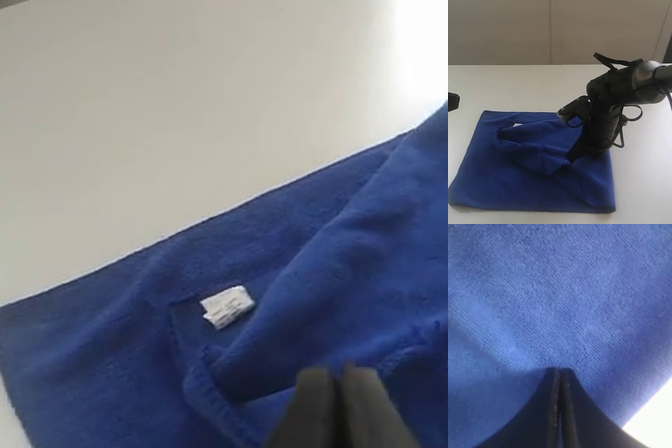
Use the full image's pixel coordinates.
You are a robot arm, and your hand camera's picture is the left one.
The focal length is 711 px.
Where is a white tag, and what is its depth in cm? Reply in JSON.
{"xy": [224, 306], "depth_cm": 40.5}
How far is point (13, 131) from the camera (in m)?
0.505
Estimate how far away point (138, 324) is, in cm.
39.8
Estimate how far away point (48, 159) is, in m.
0.487
